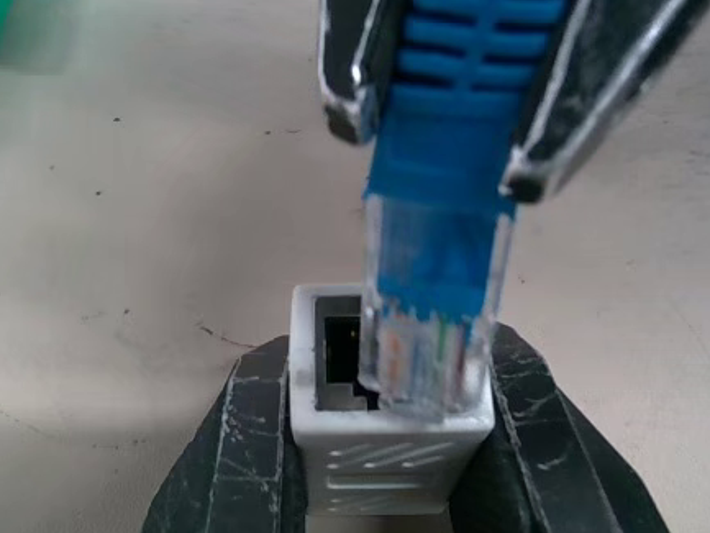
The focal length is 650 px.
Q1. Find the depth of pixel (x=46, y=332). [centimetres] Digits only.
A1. 10.7

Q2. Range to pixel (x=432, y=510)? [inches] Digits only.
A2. 3.4

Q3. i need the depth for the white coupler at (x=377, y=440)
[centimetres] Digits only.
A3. 6.9

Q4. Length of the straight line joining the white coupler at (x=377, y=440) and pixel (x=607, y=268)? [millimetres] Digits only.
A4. 69

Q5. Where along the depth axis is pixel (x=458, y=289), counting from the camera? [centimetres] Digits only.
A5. 6.2

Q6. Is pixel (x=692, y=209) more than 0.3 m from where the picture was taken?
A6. Nope.

